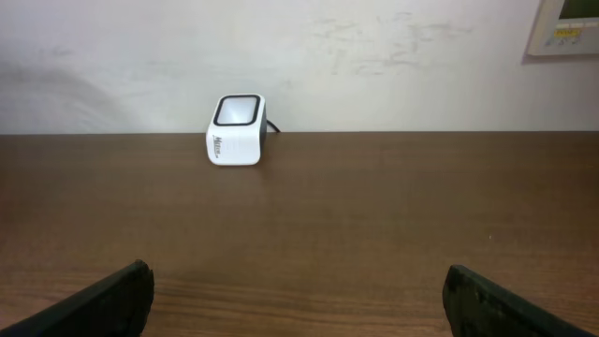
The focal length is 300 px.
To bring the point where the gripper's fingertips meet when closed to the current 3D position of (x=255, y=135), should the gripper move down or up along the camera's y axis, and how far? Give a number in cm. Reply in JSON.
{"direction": "up", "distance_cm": 8.7}

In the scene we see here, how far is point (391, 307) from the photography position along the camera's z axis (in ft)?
0.882

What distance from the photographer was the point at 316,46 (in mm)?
552

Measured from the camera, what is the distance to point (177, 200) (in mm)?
435

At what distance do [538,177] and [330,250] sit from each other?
1.111 ft

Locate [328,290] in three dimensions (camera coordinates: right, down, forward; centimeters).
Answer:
(3.0, 11.7, 28.8)

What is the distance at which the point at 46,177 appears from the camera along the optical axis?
0.517 metres

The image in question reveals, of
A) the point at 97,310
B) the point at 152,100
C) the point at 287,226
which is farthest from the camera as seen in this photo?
the point at 152,100

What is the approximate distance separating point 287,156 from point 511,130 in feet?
1.451

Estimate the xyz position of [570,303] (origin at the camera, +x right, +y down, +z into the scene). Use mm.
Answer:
(238, 119, 262)

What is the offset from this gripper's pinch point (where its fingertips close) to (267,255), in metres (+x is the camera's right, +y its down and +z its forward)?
(-0.032, 0.061, 0.238)

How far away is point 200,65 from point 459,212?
51.1cm

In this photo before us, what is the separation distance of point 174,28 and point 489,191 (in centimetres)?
58.9

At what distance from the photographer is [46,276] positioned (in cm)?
32.2

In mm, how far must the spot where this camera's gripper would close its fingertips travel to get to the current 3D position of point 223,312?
215

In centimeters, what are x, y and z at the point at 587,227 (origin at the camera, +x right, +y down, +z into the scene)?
(32.9, 6.9, 34.1)

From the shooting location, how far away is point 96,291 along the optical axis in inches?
2.81

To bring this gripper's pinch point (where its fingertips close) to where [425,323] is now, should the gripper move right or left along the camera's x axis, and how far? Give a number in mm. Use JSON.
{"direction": "right", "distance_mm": 109}

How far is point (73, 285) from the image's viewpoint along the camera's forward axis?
310 mm

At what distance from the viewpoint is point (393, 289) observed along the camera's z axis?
284mm

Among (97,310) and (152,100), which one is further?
(152,100)

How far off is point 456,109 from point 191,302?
0.559 meters

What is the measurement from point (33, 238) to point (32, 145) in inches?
15.10

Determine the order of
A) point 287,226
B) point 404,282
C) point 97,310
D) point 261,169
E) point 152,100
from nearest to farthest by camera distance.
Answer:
1. point 97,310
2. point 404,282
3. point 287,226
4. point 261,169
5. point 152,100

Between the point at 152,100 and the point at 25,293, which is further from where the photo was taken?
the point at 152,100

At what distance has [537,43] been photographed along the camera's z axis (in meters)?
0.510

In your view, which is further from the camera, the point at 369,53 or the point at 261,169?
the point at 369,53
